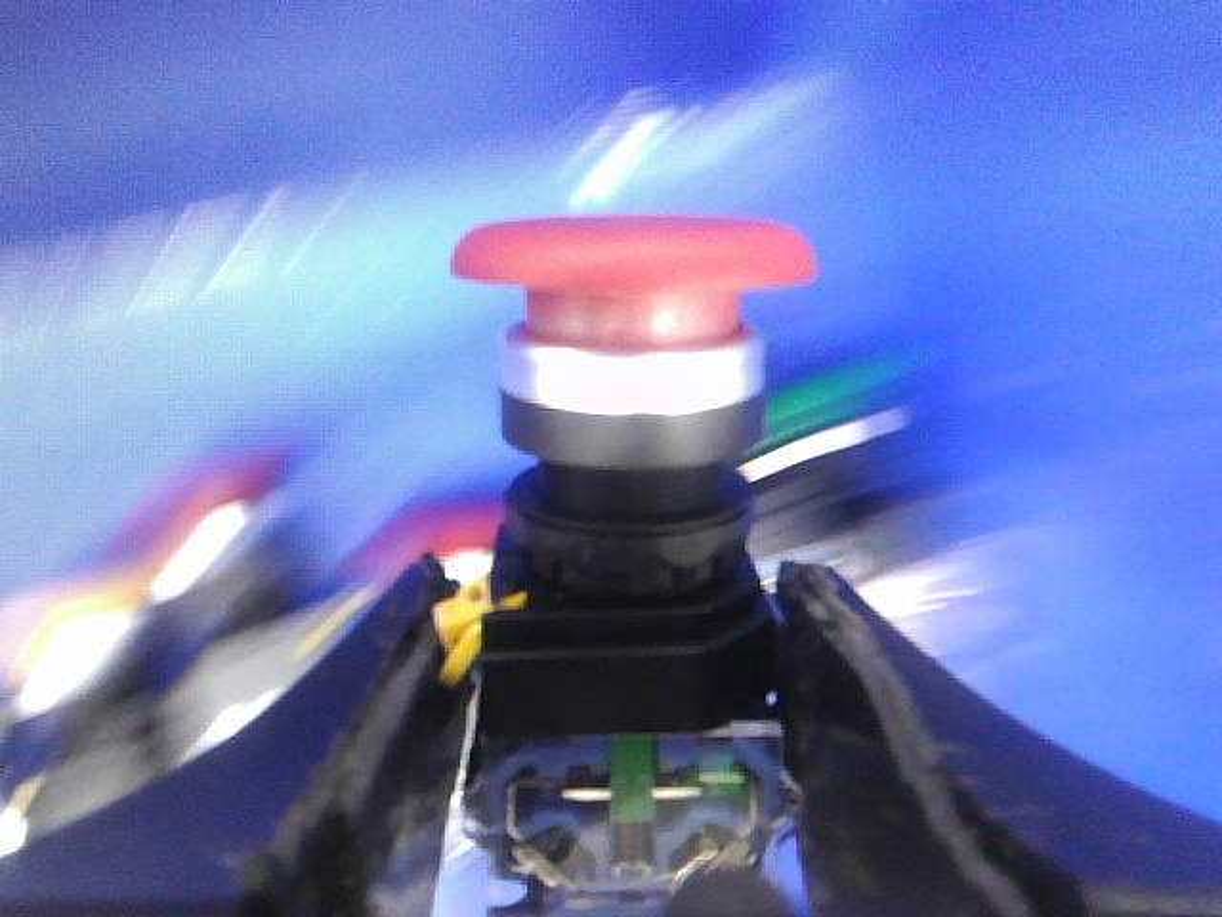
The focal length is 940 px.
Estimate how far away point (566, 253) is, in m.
0.099
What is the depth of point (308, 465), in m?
0.251
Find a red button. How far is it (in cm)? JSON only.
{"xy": [634, 258], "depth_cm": 9.8}
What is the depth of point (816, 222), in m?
0.267
